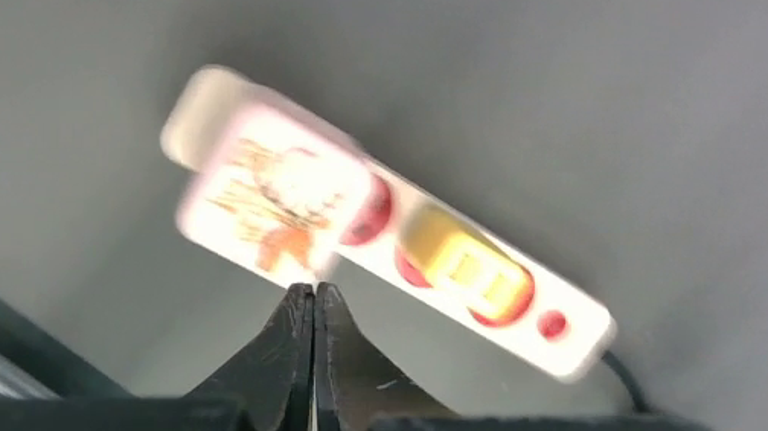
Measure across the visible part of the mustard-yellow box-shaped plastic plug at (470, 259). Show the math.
Actual span: about 2.8 cm
Edges: (448, 291), (485, 239)
Apparent span = sqrt((485 - 448)^2 + (291 - 239)^2) = 64 px
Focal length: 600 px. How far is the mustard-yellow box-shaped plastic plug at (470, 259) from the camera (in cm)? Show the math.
Depth = focal length * actual span / apparent span = 600 * 2.8 / 64 = 26.2 cm
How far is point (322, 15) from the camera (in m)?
0.28
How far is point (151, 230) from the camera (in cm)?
30.6
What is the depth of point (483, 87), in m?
0.30
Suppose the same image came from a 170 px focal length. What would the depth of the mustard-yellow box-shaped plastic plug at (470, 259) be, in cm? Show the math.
Depth = focal length * actual span / apparent span = 170 * 2.8 / 64 = 7.4 cm
